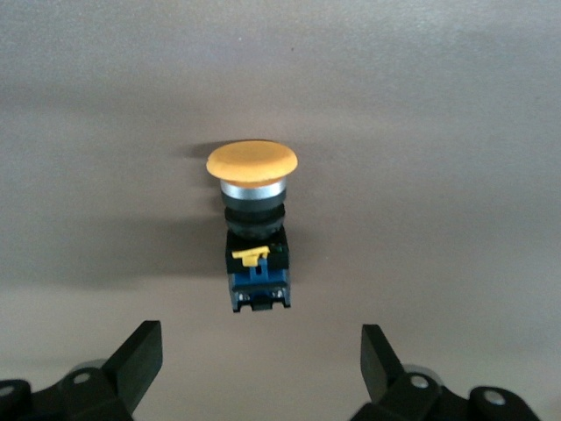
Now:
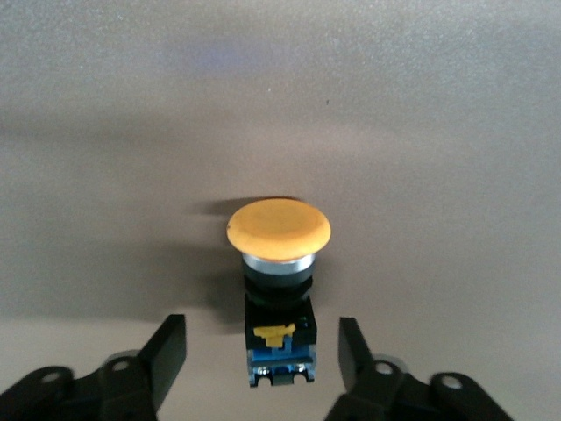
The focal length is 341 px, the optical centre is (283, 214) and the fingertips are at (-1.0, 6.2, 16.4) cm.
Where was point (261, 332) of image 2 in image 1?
[238, 253]
